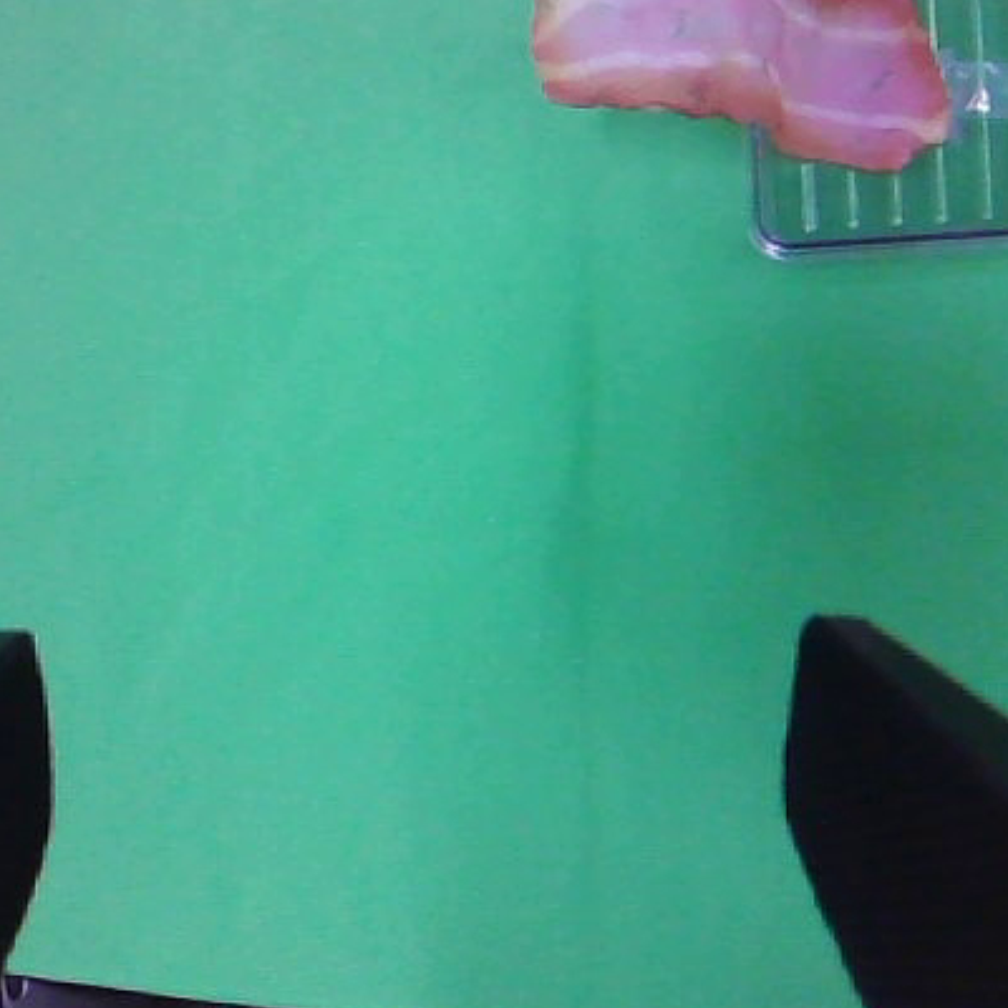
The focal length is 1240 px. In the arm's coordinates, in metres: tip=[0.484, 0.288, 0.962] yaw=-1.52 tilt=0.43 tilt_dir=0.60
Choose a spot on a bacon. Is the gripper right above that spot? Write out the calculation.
Bacon: pixel (696, 23)
Spot straight below the gripper: (589, 504)
Offset right in the picture ≈ 0.026 m
Offset up in the picture ≈ 0.117 m
Picture right, in the arm's axes = (cos(yaw), sin(yaw)) = (cos(-1.52), sin(-1.52)) = (0.051, -0.999)
Picture up, in the arm's axes = (-sin(yaw), cos(yaw)) = (0.999, 0.051)
Move = offset right * picture right + offset up * picture up = 0.026 * (0.051, -0.999) + 0.117 * (0.999, 0.051) = (0.118, -0.020) m
Target = tip + move = (0.484, 0.288) + (0.118, -0.020) = (0.602, 0.268) m
Distance to move = sqrt(0.118^2 + (-0.020)^2) = 0.120 m
Lined up (within 0.02 m)? 0.120 >= 0.02, so no
